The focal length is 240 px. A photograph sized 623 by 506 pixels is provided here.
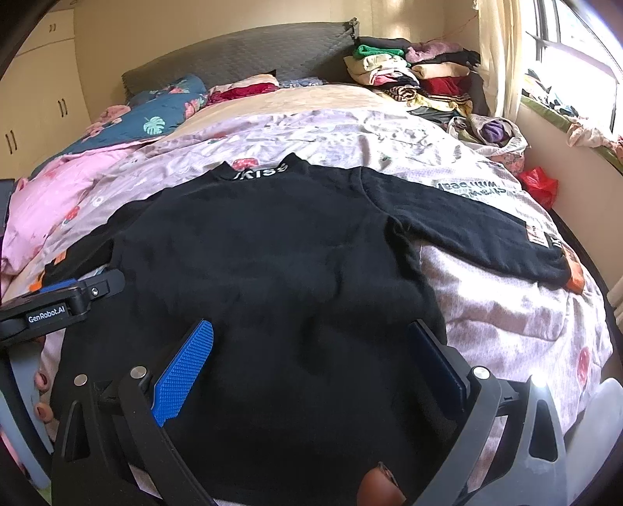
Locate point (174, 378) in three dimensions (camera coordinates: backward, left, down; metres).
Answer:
(-0.069, 0.050, 0.045)

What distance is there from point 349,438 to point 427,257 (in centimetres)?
18.5

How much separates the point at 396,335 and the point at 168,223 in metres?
0.320

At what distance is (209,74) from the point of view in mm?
1433

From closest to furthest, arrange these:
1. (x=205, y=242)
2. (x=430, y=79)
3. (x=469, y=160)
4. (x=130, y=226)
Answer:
(x=205, y=242), (x=130, y=226), (x=469, y=160), (x=430, y=79)

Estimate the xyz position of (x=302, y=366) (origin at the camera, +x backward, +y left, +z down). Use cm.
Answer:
(-16.1, 0.5, 8.2)

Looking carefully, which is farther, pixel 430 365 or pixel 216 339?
pixel 216 339

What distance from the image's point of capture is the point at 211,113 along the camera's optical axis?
104.4 centimetres

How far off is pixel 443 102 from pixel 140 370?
189.8 centimetres

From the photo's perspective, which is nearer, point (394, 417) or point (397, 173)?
point (394, 417)

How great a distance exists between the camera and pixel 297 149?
468mm

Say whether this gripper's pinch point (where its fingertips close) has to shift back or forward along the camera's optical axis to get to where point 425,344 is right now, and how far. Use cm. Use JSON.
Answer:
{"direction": "back", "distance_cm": 4.1}

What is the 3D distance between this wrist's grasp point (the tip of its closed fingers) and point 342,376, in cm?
6.0

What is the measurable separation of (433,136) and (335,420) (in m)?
0.656

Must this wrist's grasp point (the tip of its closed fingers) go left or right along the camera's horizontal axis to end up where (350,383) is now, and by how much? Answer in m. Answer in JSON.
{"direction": "right", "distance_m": 0.028}

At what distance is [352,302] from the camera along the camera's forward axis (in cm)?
18.9

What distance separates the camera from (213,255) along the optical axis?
0.256 metres

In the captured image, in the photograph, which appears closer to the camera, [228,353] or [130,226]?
[228,353]

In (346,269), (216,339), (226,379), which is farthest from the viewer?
(346,269)

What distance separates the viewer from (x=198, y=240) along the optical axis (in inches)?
10.77

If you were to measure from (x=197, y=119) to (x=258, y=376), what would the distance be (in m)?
1.306

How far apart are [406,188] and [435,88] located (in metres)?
1.509

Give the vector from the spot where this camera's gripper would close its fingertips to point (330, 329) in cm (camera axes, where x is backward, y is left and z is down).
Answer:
(-4.8, -1.5, 2.0)

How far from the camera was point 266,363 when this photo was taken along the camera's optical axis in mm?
164

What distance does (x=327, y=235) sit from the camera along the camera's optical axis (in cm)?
26.9

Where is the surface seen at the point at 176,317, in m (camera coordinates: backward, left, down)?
(-0.190, 0.123, 0.057)

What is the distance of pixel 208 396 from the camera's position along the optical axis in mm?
147
